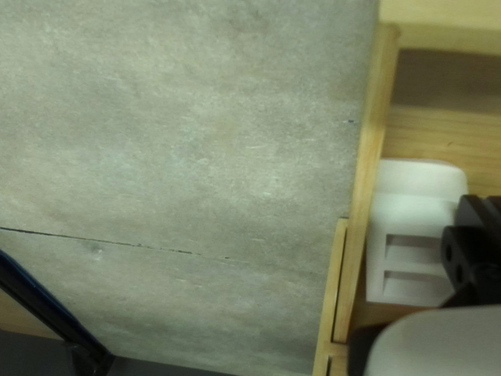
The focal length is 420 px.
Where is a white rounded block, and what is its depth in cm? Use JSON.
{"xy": [422, 185], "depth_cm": 17.9}
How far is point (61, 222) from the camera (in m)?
0.31
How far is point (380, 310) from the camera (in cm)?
22.1
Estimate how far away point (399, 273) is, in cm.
19.8
